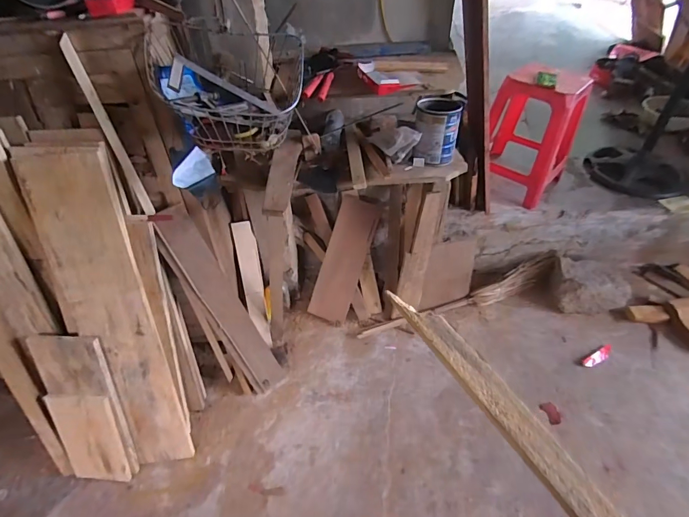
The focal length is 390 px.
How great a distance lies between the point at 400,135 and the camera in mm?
1141

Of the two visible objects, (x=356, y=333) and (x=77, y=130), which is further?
(x=356, y=333)

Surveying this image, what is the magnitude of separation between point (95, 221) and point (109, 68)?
0.368 m

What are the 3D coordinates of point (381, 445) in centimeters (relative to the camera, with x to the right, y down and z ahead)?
(12.7, 65.0, 134.7)

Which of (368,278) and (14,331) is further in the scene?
(368,278)

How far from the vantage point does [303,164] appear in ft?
4.069

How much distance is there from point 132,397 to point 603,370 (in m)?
1.720

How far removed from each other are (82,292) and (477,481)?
4.364 feet

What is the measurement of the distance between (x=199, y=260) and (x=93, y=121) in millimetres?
454

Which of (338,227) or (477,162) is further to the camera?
(338,227)

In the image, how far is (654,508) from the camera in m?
1.236

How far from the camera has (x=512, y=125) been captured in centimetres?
191.1

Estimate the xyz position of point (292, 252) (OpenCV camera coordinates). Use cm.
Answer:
(-21.9, -2.7, 163.1)

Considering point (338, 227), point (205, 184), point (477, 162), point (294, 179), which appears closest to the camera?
point (205, 184)

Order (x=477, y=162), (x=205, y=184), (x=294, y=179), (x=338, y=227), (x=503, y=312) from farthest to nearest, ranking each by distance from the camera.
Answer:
(x=503, y=312)
(x=338, y=227)
(x=477, y=162)
(x=294, y=179)
(x=205, y=184)

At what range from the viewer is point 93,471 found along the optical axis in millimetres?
1272

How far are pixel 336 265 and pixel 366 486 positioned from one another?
82.7 cm

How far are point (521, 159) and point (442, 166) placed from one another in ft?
3.165

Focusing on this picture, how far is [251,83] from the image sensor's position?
109.0cm

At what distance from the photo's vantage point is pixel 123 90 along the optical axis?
0.937 m

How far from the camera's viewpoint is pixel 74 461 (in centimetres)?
126.1

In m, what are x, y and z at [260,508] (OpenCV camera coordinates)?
(-0.263, 0.778, 1.210)

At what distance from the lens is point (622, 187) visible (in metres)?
1.836
